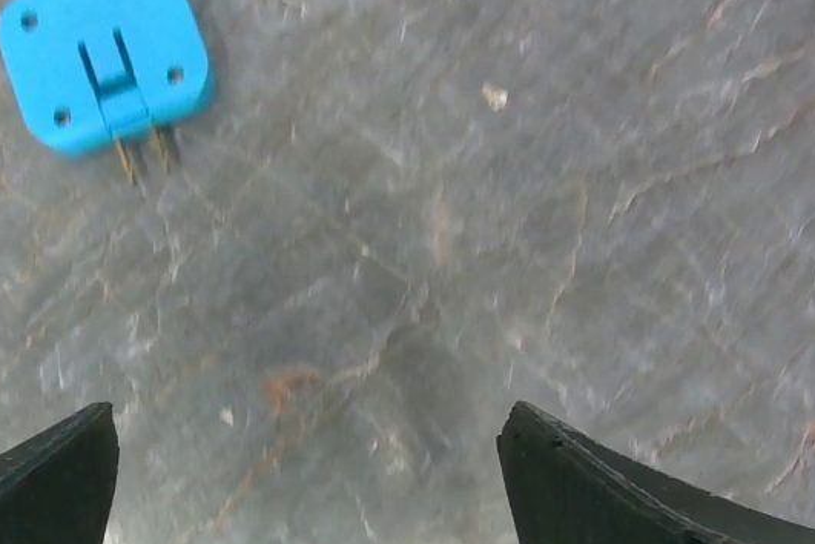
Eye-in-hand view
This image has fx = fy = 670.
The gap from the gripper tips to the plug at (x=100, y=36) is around 15.4 centimeters.
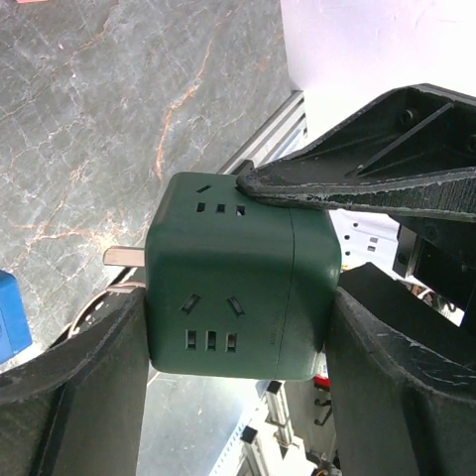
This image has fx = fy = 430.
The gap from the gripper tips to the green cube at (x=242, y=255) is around 3.2 centimeters.
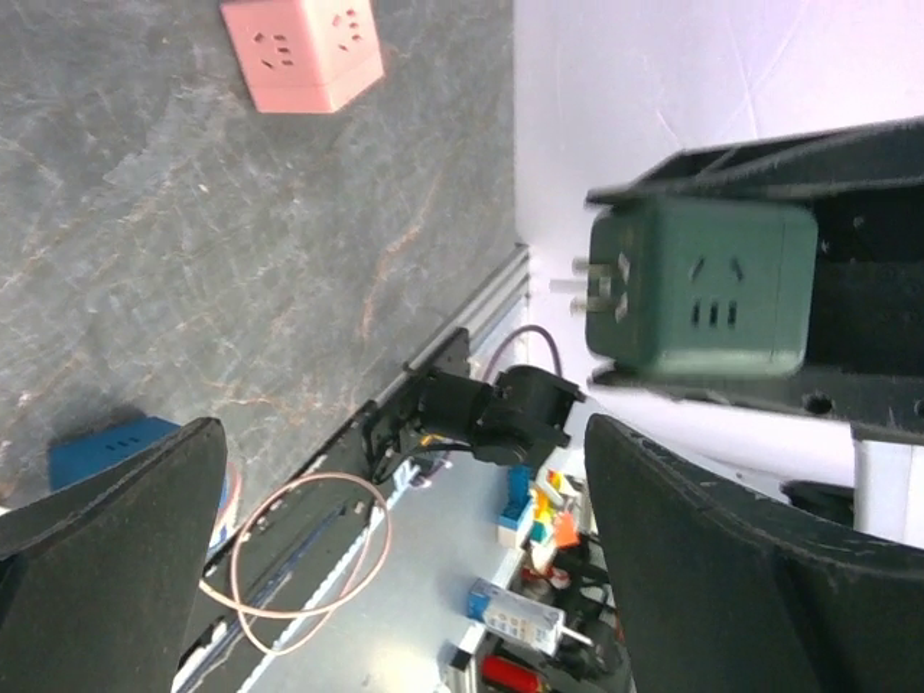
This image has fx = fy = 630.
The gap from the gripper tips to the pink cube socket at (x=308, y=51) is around 24.7 centimeters.
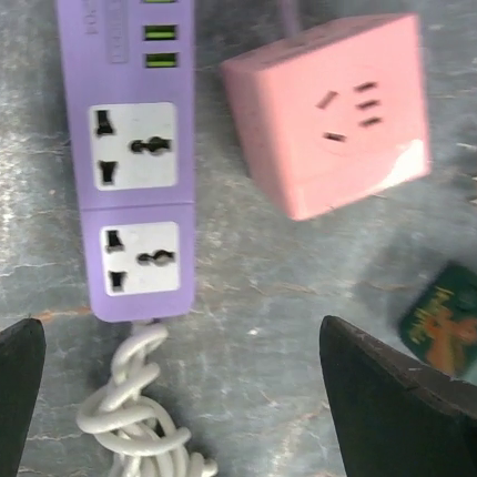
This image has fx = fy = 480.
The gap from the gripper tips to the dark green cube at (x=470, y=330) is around 18.1 centimeters.
